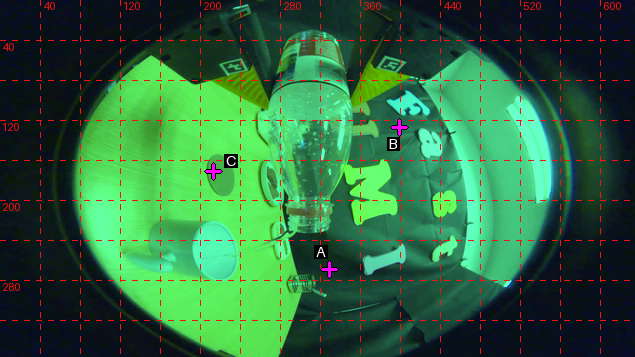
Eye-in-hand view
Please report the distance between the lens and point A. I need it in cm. Around 75.1 cm.
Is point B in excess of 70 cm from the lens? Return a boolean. True
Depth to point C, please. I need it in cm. I'd say 29.7 cm.
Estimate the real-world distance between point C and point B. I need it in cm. Around 110.0 cm.
